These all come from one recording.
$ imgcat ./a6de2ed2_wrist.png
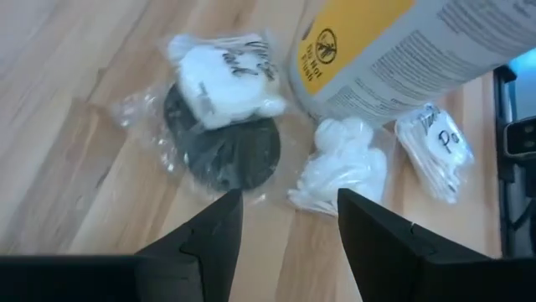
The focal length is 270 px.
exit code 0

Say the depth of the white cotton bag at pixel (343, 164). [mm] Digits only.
193
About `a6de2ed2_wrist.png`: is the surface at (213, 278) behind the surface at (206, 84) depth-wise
No
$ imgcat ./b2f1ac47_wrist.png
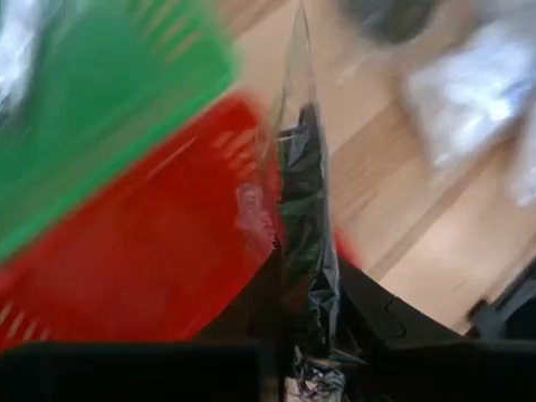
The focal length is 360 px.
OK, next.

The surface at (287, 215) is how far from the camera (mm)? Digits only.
81
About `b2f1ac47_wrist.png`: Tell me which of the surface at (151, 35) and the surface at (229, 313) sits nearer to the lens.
surface at (229, 313)
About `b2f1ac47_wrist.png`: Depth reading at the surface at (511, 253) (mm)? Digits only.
331
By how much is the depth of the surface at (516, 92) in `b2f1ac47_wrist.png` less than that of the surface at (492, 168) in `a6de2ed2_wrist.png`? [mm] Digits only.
69
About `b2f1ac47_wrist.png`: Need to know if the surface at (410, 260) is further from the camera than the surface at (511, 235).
No
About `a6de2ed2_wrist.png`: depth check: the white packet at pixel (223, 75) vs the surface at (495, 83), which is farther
surface at (495, 83)
